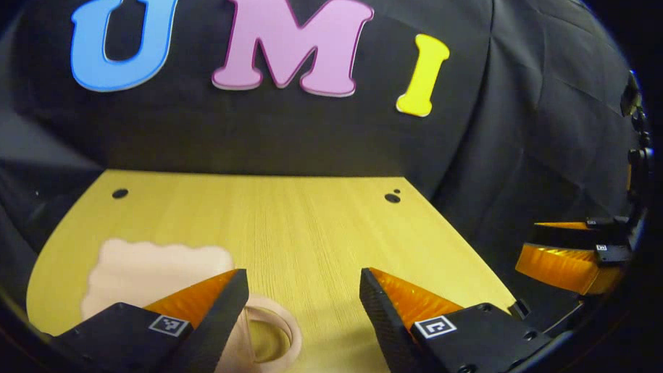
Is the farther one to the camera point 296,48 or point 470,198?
point 470,198

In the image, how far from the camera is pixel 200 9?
1.040ft

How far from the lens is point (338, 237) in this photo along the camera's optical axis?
0.599 metres

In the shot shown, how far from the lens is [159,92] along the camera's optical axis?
16.78 inches

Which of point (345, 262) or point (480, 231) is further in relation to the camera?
point (480, 231)

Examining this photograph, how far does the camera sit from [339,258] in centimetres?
53.4

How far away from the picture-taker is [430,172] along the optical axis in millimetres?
973

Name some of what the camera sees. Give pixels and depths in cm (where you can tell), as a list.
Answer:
- yellow wooden table (292, 223): 61.0 cm
- pink suitcase (148, 269)

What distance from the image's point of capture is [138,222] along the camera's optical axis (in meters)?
0.447

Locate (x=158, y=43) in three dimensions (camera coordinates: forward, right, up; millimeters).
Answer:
(329, -398, 372)

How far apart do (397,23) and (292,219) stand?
2.297 ft

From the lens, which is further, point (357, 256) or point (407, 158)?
point (407, 158)

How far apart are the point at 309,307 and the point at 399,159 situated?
66.3 centimetres

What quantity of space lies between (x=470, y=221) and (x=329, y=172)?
743mm

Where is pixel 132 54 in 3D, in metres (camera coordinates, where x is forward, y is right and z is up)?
(0.312, -0.470, 0.350)

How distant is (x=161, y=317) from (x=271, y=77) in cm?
58.0

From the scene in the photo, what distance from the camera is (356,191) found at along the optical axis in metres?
0.816

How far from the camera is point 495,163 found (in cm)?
82.5
